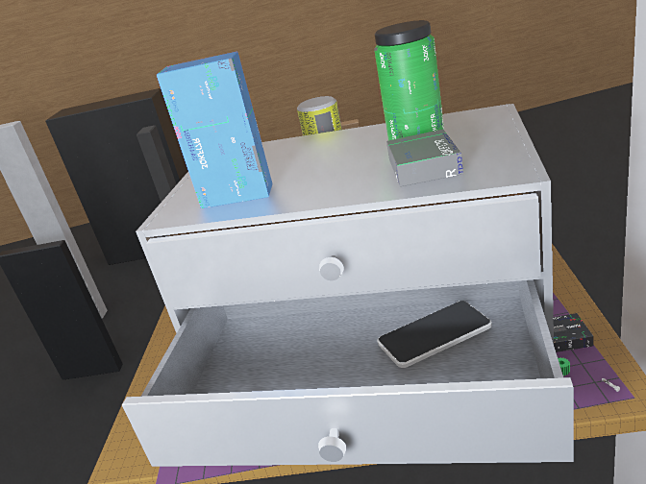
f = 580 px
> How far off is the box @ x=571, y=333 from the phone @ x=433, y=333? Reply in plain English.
Estimated: 25.3 cm.
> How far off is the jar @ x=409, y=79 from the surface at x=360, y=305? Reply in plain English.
Estimated: 32.8 cm.
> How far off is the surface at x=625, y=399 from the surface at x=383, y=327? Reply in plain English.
Estimated: 32.8 cm.
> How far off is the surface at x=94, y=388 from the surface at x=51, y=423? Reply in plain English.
Estimated: 22.2 cm.
